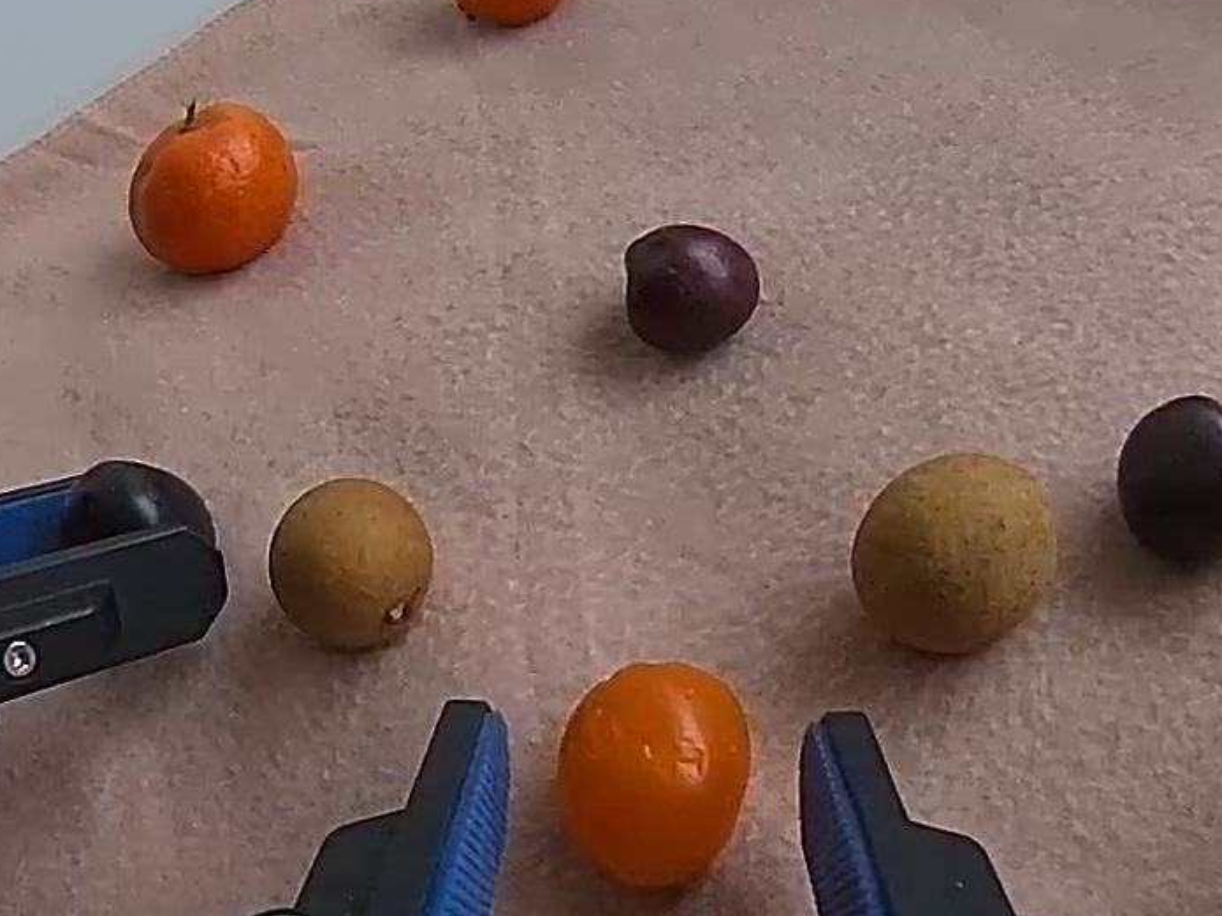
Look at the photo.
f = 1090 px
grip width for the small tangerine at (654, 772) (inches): 0.9
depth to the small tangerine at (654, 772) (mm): 123
